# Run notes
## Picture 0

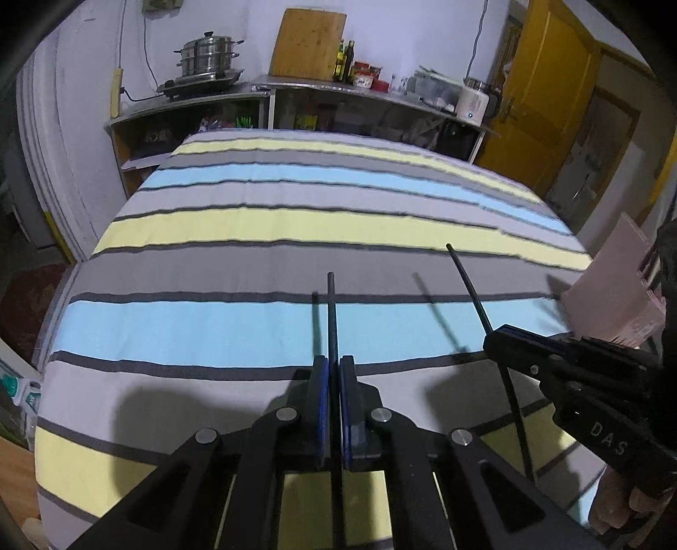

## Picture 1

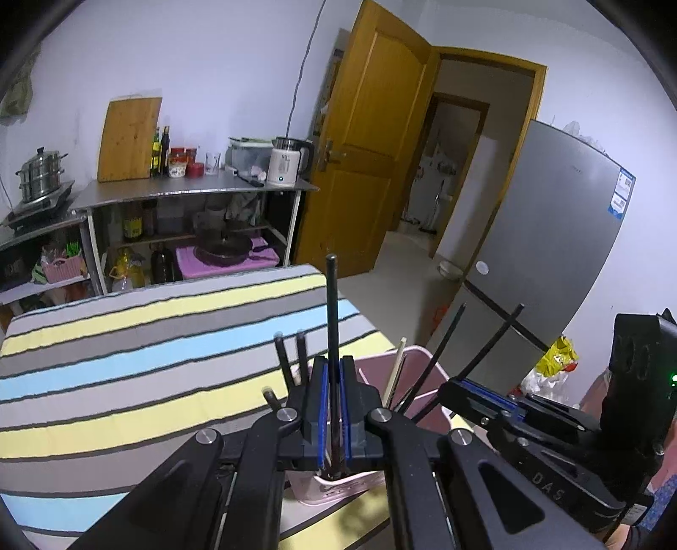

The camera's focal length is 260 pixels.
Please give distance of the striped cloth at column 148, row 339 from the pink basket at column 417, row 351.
Roughly 15.1 in.
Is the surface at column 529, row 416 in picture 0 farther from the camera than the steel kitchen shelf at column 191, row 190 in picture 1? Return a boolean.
False
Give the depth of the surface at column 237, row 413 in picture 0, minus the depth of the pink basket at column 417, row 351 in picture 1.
-5.6 in.
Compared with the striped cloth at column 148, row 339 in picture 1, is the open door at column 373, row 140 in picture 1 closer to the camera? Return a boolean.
False
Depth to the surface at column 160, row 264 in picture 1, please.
Roughly 48.5 in.
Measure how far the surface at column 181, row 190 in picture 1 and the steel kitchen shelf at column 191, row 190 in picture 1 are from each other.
Roughly 1.7 in.
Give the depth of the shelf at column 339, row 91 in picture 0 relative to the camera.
Roughly 30.8 in.
